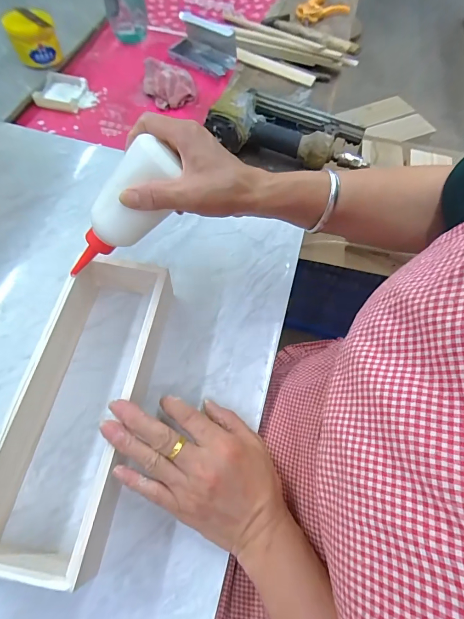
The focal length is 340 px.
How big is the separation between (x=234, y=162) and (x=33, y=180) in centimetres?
34.8

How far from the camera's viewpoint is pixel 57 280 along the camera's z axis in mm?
417

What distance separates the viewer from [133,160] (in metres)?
0.290

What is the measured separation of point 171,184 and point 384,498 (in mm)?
260

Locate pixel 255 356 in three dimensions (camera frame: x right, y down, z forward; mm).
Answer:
(27, 54, 389)

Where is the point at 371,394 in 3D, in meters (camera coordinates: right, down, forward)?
(0.077, 0.047, 0.187)

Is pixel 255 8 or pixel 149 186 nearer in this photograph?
pixel 149 186

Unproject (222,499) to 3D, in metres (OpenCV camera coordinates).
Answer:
(-0.008, 0.154, 0.275)

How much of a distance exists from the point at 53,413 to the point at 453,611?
35.1cm

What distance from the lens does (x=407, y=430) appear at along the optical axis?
16.4 centimetres

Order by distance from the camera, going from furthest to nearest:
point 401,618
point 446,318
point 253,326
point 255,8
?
point 255,8, point 253,326, point 446,318, point 401,618

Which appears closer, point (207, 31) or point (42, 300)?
point (42, 300)

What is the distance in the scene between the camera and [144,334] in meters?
0.337

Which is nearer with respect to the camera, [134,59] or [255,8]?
[134,59]

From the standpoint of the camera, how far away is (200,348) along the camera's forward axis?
0.390 m

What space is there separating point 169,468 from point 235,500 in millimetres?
60

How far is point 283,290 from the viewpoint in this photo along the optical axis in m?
0.430

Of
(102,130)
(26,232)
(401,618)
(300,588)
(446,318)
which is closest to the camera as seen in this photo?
(401,618)

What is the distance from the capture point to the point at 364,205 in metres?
0.321

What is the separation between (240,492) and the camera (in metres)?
0.276

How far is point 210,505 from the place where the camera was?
0.276 m

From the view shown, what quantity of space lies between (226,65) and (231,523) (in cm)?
74.2

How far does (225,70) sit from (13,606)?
0.800 meters
